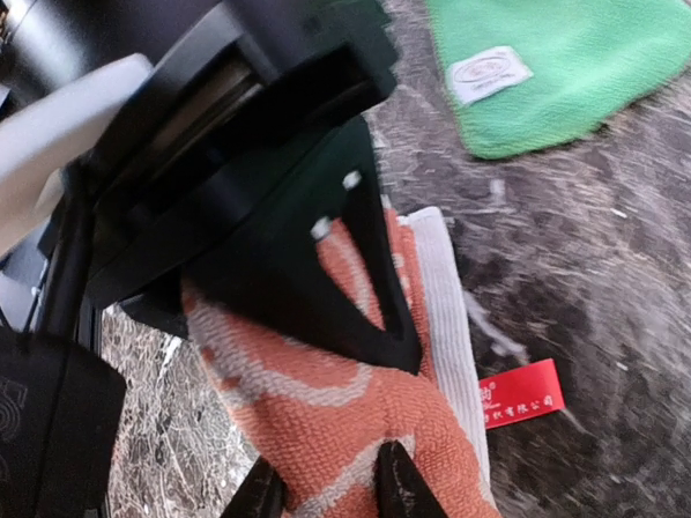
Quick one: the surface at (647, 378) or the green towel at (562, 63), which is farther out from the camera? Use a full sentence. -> Of the green towel at (562, 63) and the surface at (647, 378), the more remote from the camera is the green towel at (562, 63).
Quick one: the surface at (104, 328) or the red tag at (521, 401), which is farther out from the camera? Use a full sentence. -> Of the red tag at (521, 401) and the surface at (104, 328), the more remote from the camera is the surface at (104, 328).
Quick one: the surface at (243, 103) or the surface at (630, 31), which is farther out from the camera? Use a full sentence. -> Of the surface at (630, 31) and the surface at (243, 103), the more remote from the camera is the surface at (630, 31).
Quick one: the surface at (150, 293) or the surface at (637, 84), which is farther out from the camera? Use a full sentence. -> Of the surface at (637, 84) and the surface at (150, 293), the more remote from the camera is the surface at (637, 84).
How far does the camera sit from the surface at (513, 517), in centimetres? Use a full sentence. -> Along the camera's viewing axis, the surface at (513, 517) is 9.2cm out.
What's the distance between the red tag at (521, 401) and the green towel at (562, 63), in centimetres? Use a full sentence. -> From the red tag at (521, 401) to the green towel at (562, 63) it is 13.4cm.
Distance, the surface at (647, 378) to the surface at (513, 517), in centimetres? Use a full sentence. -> The actual distance between the surface at (647, 378) and the surface at (513, 517) is close to 5.6cm.
